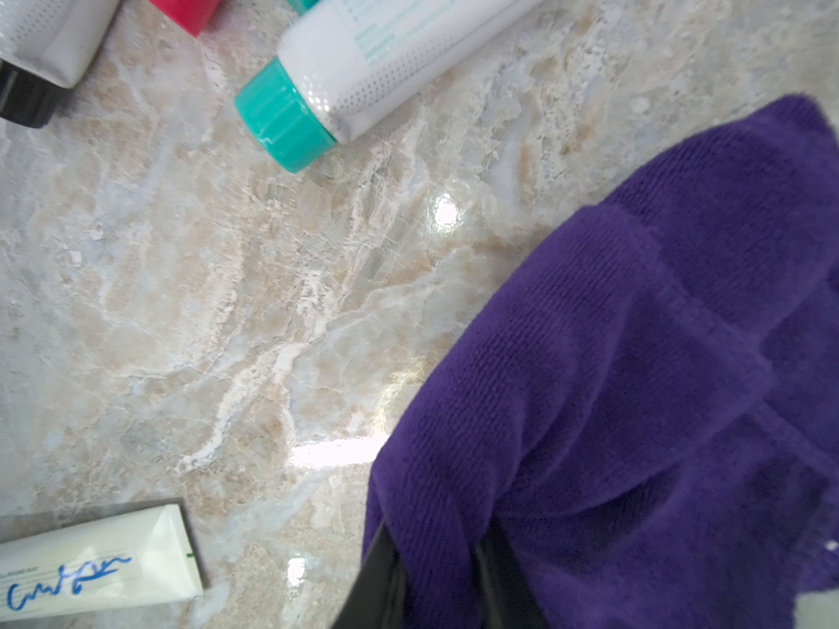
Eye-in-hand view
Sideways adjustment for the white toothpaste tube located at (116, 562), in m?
left: 0.18
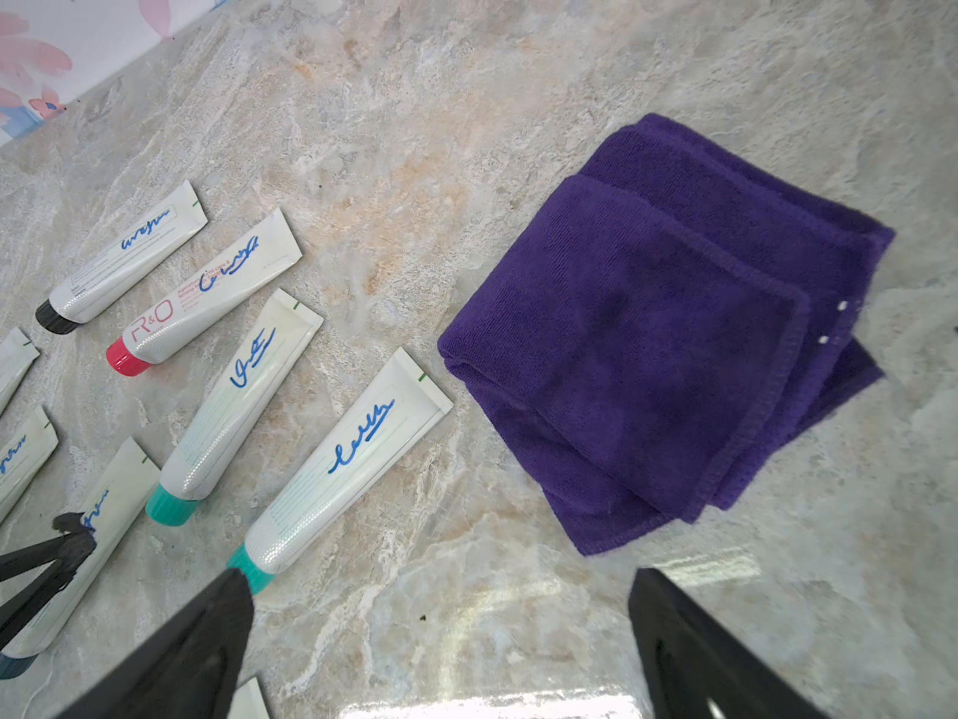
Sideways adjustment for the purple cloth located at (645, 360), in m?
right: 0.09
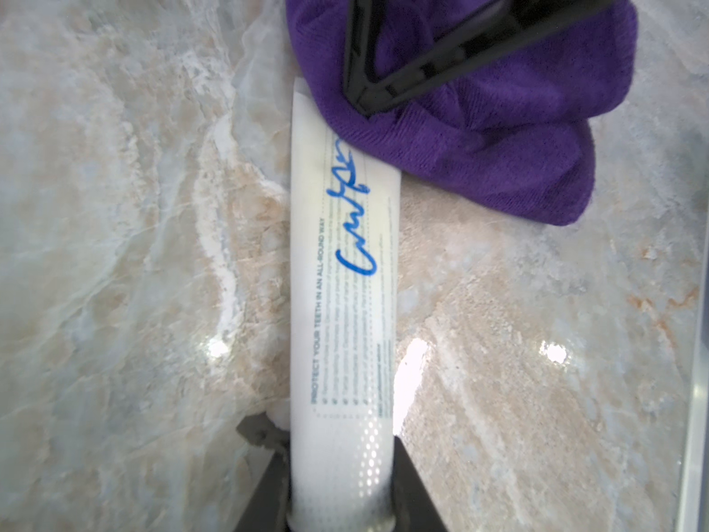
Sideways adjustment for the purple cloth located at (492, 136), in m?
right: 0.07
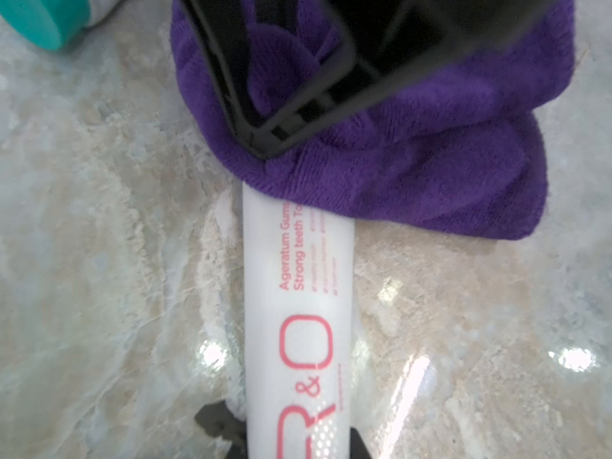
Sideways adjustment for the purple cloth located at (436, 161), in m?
right: 0.05
